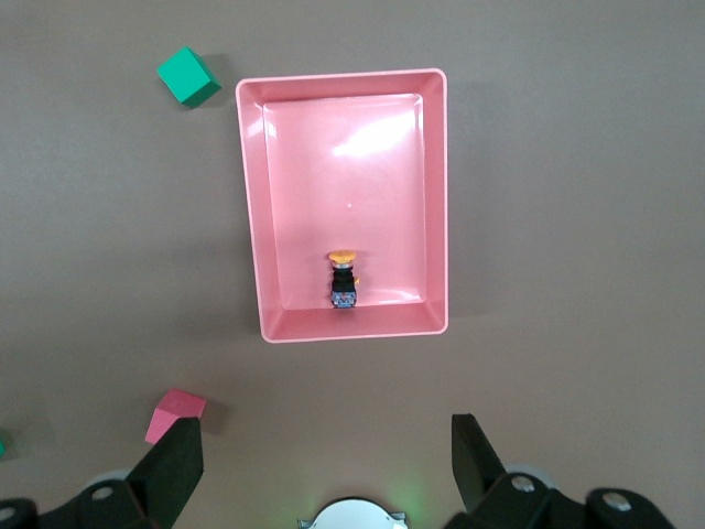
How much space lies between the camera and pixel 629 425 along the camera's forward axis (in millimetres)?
707

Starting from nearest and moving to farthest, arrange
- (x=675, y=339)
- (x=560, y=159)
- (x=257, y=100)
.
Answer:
(x=257, y=100)
(x=560, y=159)
(x=675, y=339)

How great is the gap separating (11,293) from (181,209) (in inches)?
11.67

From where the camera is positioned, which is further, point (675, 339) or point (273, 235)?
point (675, 339)

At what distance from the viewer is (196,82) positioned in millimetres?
528

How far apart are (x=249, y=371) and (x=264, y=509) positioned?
10.40 inches

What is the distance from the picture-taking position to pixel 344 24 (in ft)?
1.834

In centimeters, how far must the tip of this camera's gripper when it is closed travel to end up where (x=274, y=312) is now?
45.7

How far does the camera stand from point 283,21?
55.8 cm

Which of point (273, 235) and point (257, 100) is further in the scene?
point (273, 235)

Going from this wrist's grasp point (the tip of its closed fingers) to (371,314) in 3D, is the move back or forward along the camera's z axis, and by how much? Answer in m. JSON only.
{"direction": "forward", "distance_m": 0.458}

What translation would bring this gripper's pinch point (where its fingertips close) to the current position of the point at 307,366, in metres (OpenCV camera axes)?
(-0.064, 0.099, 0.511)

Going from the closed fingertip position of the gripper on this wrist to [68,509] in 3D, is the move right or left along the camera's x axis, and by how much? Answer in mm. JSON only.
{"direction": "left", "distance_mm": 57}

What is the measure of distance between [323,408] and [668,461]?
598 millimetres

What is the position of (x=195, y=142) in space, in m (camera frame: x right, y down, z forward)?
(-0.223, -0.172, 0.592)

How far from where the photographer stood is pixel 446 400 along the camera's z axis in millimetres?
692

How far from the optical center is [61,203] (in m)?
0.608

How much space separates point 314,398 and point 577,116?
574 mm

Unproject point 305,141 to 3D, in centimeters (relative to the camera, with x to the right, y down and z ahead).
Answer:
(-6.9, -17.4, 59.6)

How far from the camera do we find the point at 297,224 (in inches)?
24.56

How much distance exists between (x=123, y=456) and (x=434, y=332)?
56.5cm

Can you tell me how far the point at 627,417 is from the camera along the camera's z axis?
703mm

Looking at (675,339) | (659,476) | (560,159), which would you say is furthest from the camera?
(659,476)

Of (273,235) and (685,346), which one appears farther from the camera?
(685,346)

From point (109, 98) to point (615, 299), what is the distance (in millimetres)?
792

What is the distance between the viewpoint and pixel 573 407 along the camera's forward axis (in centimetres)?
69.8

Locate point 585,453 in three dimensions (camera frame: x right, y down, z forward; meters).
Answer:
(0.392, 0.319, 0.719)
